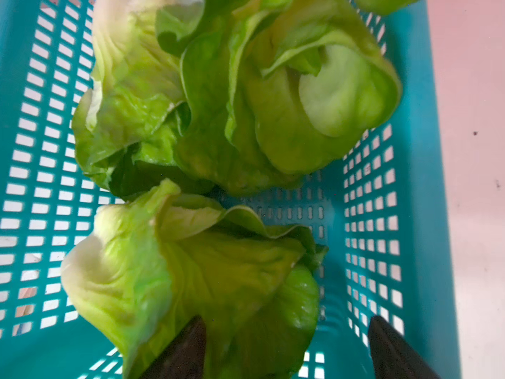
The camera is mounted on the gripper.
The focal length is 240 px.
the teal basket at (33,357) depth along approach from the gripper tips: 3.5 centimeters
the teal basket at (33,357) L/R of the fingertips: left
